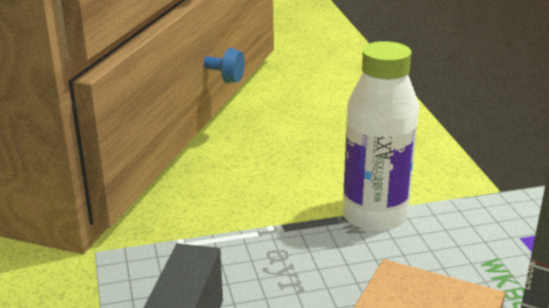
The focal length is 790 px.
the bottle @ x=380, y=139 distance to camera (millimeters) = 494
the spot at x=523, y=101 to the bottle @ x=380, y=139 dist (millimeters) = 2020
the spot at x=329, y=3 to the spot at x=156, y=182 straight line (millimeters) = 436
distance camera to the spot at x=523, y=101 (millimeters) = 2386
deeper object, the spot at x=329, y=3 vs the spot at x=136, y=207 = spot at x=329, y=3
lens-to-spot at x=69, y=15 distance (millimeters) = 443
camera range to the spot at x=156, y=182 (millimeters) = 585
